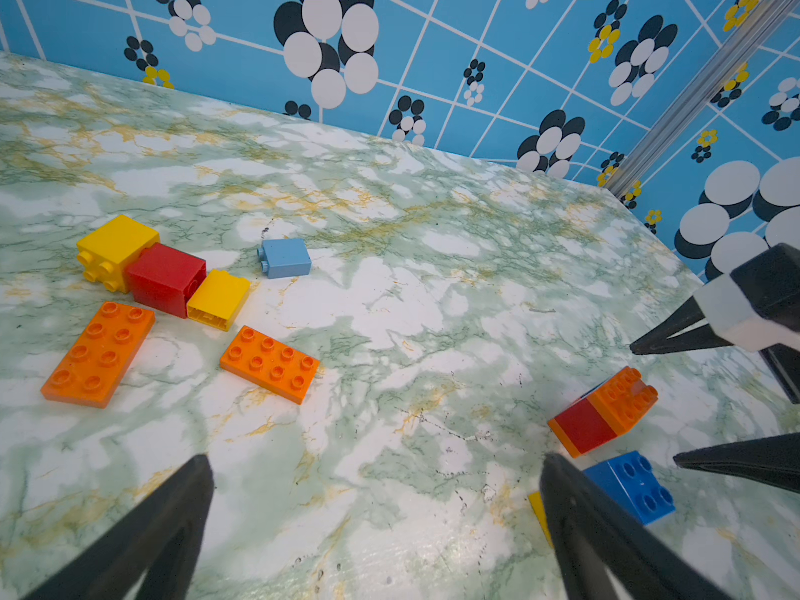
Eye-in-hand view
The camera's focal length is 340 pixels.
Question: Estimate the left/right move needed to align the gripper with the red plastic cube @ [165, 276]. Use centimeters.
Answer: left: 14.5 cm

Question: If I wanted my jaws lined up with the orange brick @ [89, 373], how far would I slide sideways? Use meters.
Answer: left: 0.170 m

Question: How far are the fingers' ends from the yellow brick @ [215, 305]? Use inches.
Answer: 7.9 in

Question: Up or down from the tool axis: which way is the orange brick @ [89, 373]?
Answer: down

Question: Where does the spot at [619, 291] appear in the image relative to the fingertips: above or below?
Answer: above

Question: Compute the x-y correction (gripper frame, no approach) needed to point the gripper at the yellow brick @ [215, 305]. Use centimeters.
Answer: left: 11.7 cm, down: 4.1 cm

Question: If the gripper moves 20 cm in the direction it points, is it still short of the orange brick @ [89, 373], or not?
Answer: no

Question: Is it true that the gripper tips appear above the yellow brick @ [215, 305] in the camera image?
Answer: no

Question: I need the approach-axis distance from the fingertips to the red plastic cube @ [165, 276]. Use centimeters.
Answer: 15.3 cm

